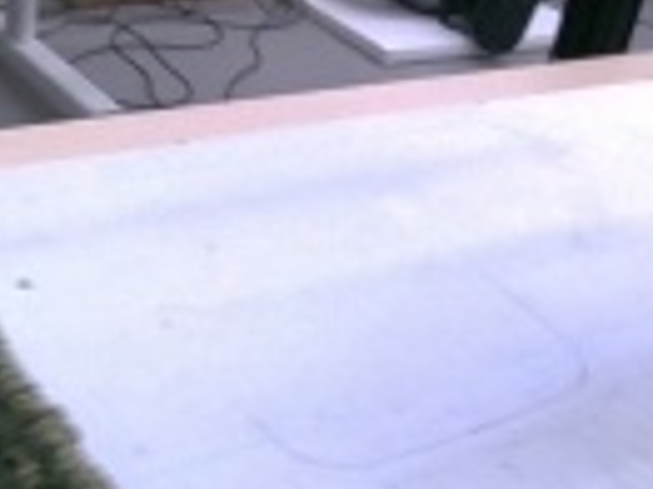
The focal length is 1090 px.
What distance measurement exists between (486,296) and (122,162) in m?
0.184

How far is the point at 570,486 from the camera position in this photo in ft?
1.215

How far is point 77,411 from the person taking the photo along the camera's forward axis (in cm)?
35.9

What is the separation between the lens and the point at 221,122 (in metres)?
0.609

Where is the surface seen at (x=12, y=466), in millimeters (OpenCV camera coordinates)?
(-60, 42, 203)

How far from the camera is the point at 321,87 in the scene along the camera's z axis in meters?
2.377

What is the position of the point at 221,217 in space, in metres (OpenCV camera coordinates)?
(-0.048, -0.012, 0.488)

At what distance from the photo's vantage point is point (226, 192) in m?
0.508

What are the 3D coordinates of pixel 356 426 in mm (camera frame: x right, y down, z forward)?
(10, 63, 378)

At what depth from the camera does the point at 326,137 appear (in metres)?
0.581

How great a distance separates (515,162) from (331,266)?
6.69 inches

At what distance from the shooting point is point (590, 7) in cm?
161.5

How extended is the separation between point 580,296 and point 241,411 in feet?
0.592

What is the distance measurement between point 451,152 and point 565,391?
0.667ft

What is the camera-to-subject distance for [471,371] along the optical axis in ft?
1.374

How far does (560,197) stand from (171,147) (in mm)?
200

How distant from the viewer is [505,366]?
425mm
